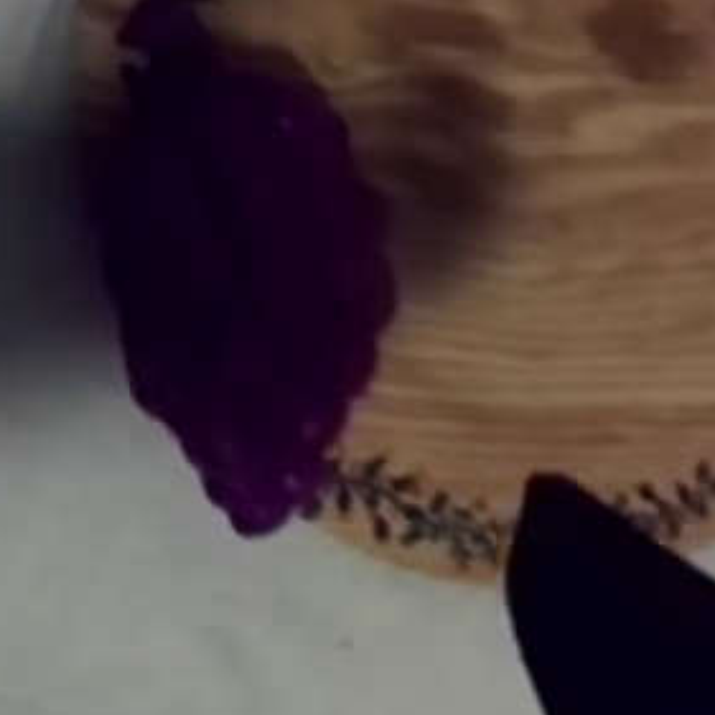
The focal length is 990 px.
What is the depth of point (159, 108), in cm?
21.7
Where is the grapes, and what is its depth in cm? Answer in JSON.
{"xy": [248, 296], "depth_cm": 20.7}
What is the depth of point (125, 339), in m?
0.229
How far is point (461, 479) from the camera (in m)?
0.276
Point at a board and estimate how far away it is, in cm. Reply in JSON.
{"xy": [678, 143], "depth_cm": 26.5}
